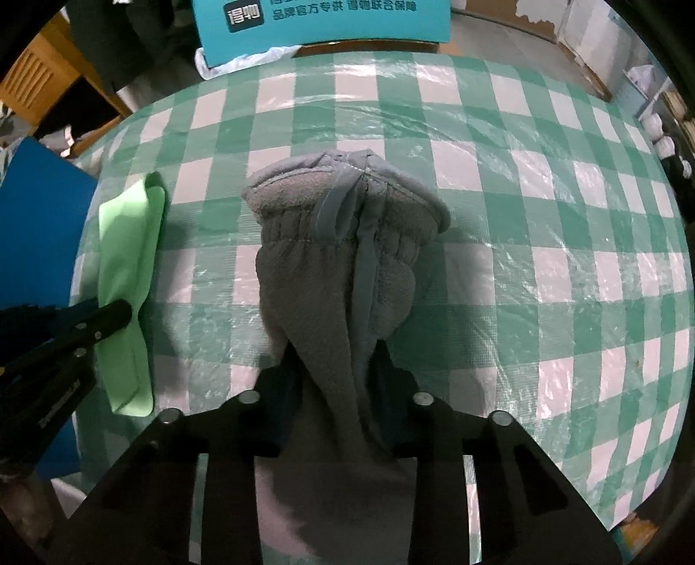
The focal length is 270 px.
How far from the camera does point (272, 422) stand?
2.76 inches

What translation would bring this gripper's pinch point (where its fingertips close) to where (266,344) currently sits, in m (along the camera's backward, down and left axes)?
(-0.009, -0.002, 0.038)

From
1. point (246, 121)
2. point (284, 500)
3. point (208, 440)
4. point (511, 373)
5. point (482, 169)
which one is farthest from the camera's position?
point (246, 121)

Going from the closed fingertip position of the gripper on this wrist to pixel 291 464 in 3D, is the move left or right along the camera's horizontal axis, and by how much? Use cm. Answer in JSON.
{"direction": "left", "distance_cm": 2.0}

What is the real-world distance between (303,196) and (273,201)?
0.014 meters

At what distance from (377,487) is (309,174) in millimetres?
129

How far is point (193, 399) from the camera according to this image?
0.438 feet

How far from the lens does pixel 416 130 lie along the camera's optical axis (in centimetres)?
14.7

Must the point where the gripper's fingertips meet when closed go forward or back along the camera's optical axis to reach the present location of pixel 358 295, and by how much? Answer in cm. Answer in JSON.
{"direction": "back", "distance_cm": 3.1}

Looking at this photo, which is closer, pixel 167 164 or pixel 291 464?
pixel 291 464

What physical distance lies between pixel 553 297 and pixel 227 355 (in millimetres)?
195

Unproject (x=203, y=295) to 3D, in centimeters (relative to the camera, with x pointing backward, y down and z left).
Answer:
(-14.7, 0.8, 7.9)

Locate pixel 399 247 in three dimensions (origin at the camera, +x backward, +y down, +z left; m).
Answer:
(-0.105, -0.014, -0.025)

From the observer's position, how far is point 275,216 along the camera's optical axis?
0.108 meters

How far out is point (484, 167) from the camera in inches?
5.48

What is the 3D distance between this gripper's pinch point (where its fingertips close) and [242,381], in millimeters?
57

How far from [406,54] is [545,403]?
0.254 meters

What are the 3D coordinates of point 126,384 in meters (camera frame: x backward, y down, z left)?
(-0.129, 0.069, 0.141)

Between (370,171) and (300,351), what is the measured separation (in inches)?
2.90

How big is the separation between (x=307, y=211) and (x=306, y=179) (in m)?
0.013

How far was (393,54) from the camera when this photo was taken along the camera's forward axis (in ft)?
0.474

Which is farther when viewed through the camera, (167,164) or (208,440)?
(167,164)

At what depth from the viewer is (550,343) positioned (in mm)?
116

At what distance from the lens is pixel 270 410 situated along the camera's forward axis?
0.241 ft

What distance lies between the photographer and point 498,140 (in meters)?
0.138

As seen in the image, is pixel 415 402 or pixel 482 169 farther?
pixel 482 169

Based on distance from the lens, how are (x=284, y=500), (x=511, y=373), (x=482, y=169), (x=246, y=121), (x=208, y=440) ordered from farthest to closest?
1. (x=246, y=121)
2. (x=482, y=169)
3. (x=511, y=373)
4. (x=284, y=500)
5. (x=208, y=440)
